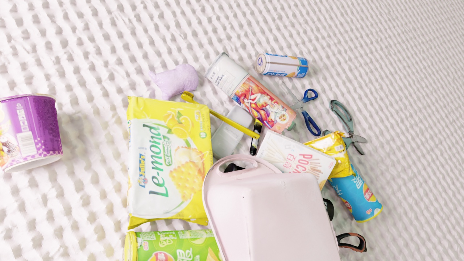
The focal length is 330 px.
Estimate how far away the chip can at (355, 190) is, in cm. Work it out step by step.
Opposite edges: (343, 177), (372, 219)
Real size across the view ≈ 12.1 cm
Size in pixels = √((372 − 343)² + (219 − 177)²) = 51 px
Depth = focal length × real size ÷ size in pixels = 330 × 12.1 ÷ 51 = 78.3 cm
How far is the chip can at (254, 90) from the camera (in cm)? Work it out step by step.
Opposite edges: (213, 62), (289, 126)
Real size across the view ≈ 22.2 cm
Size in pixels = √((289 − 213)² + (126 − 62)²) = 99 px
Depth = focal length × real size ÷ size in pixels = 330 × 22.2 ÷ 99 = 74.0 cm
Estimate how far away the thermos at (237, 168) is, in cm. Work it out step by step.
Opposite edges: (228, 164), (334, 212)
Real size across the view ≈ 24.2 cm
Size in pixels = √((334 − 228)² + (212 − 164)²) = 116 px
Depth = focal length × real size ÷ size in pixels = 330 × 24.2 ÷ 116 = 68.8 cm
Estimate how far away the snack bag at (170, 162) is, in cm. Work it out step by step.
Opposite edges: (133, 96), (133, 228)
Real size across the view ≈ 24.6 cm
Size in pixels = 228 − 96 = 132 px
Depth = focal length × real size ÷ size in pixels = 330 × 24.6 ÷ 132 = 61.5 cm
